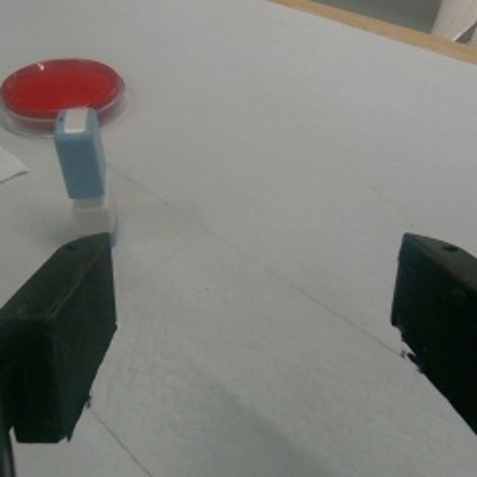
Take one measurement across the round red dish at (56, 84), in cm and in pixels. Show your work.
Physical size ≈ 7.6 cm
Edge pixels: (0, 91), (120, 91)
Apparent size = 120 - 0 = 120 px
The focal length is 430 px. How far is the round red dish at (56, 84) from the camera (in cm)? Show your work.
Depth = focal length * physical size / apparent size = 430 * 7.6 / 120 = 27.2 cm
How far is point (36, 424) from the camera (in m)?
0.069
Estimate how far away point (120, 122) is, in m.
0.278
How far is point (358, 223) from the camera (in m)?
0.219
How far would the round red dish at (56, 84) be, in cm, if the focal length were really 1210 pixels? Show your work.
Depth = focal length * physical size / apparent size = 1210 * 7.6 / 120 = 76.6 cm
